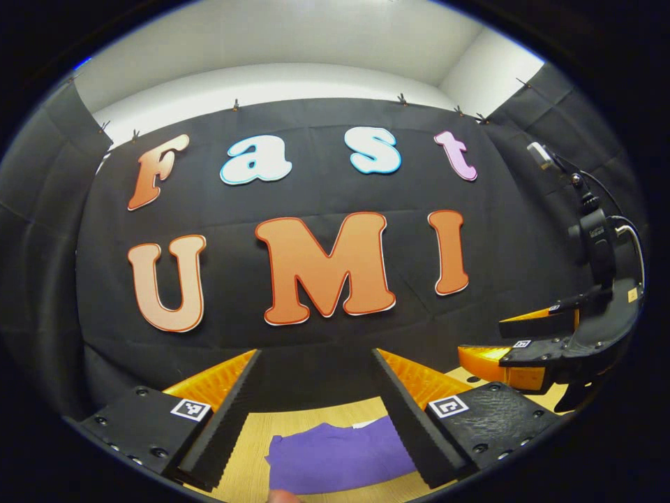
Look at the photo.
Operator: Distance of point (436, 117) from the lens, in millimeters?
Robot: 882 mm, roughly.
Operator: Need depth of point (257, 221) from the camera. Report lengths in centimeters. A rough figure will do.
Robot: Around 61 cm.
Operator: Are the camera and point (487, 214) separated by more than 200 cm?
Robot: No
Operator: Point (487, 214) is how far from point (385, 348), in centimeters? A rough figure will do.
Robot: ~73 cm
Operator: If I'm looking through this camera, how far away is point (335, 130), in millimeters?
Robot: Around 731 mm.
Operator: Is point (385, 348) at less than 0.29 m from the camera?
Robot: No
